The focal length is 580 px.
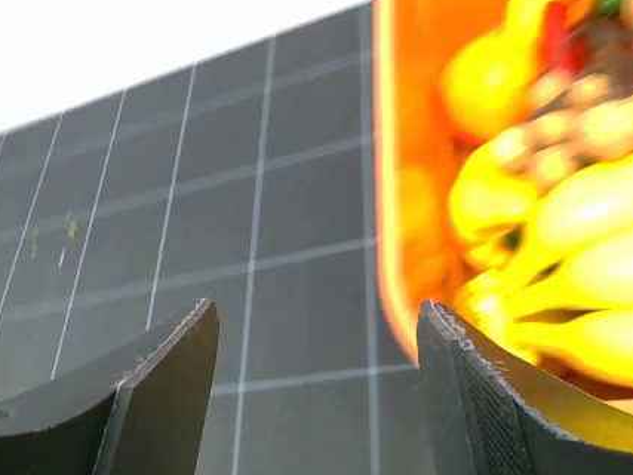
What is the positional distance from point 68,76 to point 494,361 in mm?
776

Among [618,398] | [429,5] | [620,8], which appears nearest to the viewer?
[618,398]

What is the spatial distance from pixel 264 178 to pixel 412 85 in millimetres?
230

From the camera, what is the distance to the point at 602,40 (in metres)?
0.32

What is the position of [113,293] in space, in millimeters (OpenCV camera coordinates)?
(-197, 54, 564)

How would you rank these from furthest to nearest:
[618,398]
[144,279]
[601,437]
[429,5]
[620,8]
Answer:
[144,279]
[429,5]
[620,8]
[618,398]
[601,437]

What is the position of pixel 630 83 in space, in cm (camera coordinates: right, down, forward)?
(15.2, -7.4, 27.9)

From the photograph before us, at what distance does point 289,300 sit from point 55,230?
12.93 inches

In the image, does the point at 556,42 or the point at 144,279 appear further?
the point at 144,279

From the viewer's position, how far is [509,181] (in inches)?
13.08

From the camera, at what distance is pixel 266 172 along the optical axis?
1.834 feet

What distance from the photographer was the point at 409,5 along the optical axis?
39.3cm

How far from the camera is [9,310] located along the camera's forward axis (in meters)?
0.62

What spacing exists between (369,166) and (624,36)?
0.780ft

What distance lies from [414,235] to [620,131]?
103 millimetres

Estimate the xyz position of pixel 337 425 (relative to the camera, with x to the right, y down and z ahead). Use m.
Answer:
(0.015, 0.133, 0.407)

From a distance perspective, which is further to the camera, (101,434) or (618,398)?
(618,398)

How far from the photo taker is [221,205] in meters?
0.56

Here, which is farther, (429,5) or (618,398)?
(429,5)

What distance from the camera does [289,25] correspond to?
2.154 feet

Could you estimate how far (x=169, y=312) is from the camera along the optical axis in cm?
52.3

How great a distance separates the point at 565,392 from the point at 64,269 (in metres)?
0.61

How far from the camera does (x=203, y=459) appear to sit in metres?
0.44
